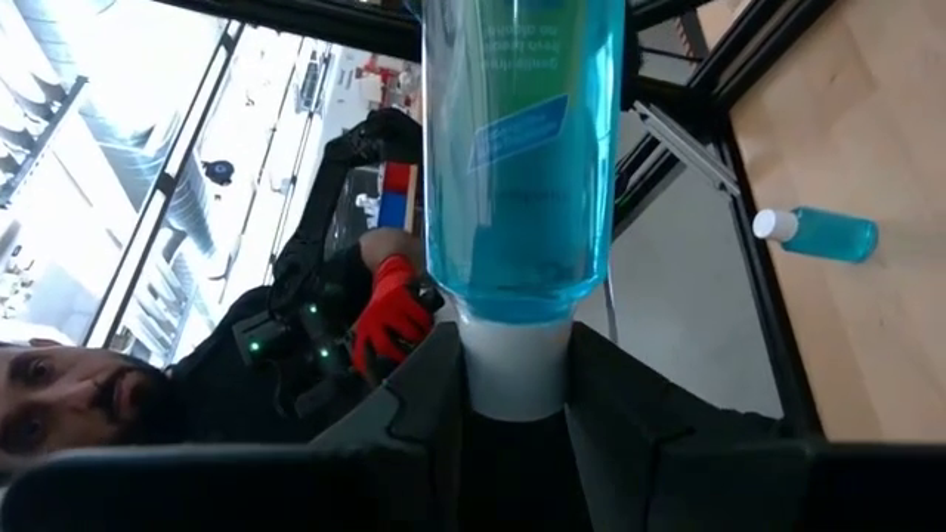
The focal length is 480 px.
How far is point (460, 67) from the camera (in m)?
0.08
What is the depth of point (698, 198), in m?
0.60
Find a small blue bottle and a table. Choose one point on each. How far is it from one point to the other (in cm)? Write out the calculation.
Small blue bottle: pixel (821, 232), depth ≈ 36.0 cm
Table: pixel (858, 348), depth ≈ 37.0 cm
Gap across the image ≈ 9.6 cm
Depth gap = 37.0 - 36.0 = 1.0 cm
Total distance = √(gap across the image² + depth gap²) = √(9.6² + 1.0²) = 9.7 cm
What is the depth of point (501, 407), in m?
0.09
